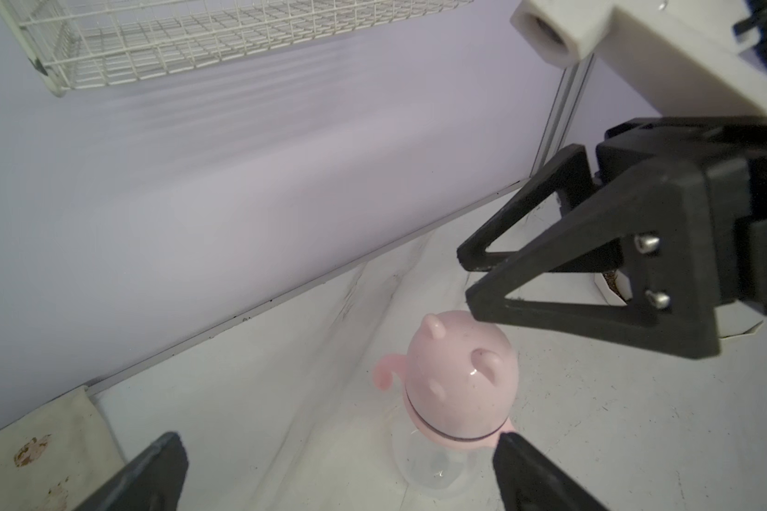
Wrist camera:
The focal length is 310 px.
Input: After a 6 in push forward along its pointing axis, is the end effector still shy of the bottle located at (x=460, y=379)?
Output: No.
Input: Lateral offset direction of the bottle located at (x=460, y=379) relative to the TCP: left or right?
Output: Right.
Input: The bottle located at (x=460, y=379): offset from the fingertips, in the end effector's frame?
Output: 2.5 in right, 1.6 in down and 2.7 in forward.
